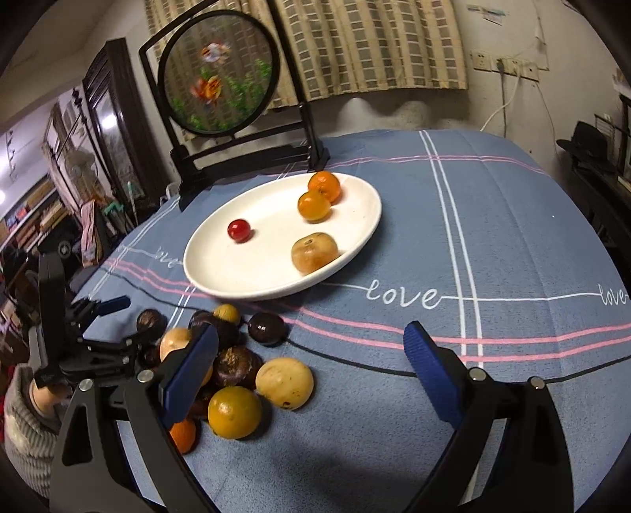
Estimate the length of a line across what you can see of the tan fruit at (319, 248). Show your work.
Real size ≈ 4.4 cm
Edges: (292, 262), (334, 241)
Size in the image = √((334 - 292)² + (262 - 241)²) = 47 px
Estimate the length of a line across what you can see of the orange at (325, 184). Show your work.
Real size ≈ 4.5 cm
Edges: (311, 176), (340, 193)
Size in the image = √((340 - 311)² + (193 - 176)²) = 34 px
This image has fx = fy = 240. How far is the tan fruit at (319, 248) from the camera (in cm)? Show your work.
Distance from the camera = focal length × real size / size in the image = 240 × 4.4 / 47 = 22.5 cm
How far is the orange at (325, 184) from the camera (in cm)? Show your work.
Distance from the camera = focal length × real size / size in the image = 240 × 4.5 / 34 = 31.8 cm
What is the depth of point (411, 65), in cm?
58.1
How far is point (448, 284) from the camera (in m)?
0.185
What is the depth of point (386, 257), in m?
0.233
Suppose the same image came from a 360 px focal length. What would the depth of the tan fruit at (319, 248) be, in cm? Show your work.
Distance from the camera = focal length × real size / size in the image = 360 × 4.4 / 47 = 33.7 cm
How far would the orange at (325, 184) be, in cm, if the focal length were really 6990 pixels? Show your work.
Distance from the camera = focal length × real size / size in the image = 6990 × 4.5 / 34 = 925.1 cm
